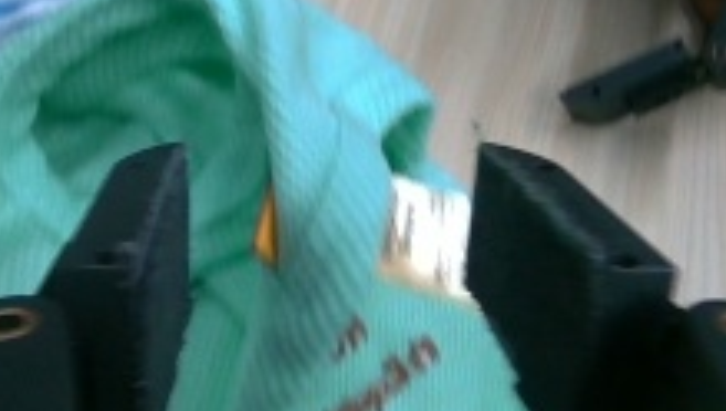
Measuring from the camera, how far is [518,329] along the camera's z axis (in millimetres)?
92

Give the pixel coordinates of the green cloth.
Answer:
(296, 170)

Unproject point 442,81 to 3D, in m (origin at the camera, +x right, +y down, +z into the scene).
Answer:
(0.027, -0.044, 0.258)

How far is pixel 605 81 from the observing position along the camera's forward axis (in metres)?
0.24

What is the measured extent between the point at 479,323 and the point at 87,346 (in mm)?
158

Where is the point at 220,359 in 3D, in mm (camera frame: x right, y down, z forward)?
(-37, 39, 184)

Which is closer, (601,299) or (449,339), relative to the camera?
(601,299)

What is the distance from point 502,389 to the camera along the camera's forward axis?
0.686ft

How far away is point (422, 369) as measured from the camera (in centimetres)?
20.5

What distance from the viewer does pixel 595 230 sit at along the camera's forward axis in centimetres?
8.2

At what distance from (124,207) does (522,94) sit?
0.21 meters

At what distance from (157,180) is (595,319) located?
0.05 metres

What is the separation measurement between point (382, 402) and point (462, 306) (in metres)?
0.04

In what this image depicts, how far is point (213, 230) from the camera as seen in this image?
18.6 centimetres

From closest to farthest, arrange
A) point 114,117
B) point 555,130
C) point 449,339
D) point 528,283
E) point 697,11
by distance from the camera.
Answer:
point 528,283 → point 114,117 → point 449,339 → point 555,130 → point 697,11

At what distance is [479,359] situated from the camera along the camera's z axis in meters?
0.21

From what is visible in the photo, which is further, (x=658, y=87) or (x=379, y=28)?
(x=379, y=28)

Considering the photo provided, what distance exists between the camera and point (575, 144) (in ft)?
0.85
